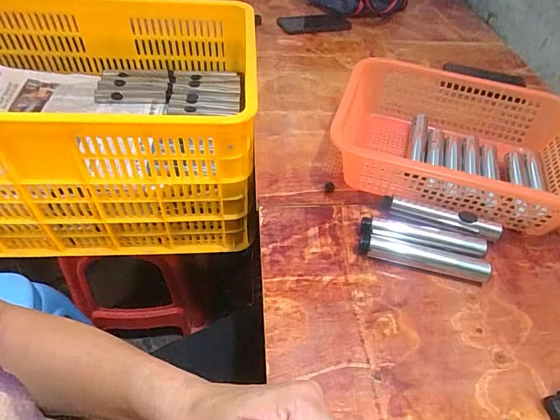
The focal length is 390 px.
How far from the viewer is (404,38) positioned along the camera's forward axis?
0.853 m

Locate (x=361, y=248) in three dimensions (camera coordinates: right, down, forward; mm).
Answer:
(99, 47, 468)

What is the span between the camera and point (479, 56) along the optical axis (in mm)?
802

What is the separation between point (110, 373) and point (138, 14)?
694mm

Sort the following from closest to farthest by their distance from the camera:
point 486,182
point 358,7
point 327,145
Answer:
point 486,182
point 327,145
point 358,7

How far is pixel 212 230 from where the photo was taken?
0.711 metres

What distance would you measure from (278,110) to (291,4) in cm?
44.5

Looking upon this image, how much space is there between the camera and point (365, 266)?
0.455 m

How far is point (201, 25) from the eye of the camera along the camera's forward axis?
79.0 centimetres

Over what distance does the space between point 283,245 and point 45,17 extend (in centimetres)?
68.4

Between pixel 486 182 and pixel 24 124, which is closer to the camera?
pixel 486 182

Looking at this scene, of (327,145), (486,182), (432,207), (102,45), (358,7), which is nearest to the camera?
(486,182)

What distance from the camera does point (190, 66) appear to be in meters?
0.880

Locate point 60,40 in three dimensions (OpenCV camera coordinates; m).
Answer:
(-0.447, -0.346, 0.808)

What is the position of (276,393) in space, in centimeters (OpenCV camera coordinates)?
(-0.2, 10.5, 22.1)

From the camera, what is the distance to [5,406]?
0.239m

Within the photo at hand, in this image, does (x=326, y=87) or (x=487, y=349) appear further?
(x=326, y=87)

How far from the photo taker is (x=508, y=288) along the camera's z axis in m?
0.443

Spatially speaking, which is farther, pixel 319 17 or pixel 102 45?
pixel 319 17

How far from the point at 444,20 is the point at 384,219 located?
637mm

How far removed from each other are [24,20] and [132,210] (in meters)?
0.458

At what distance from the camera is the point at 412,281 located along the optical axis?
0.446m

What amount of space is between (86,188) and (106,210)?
0.181 feet
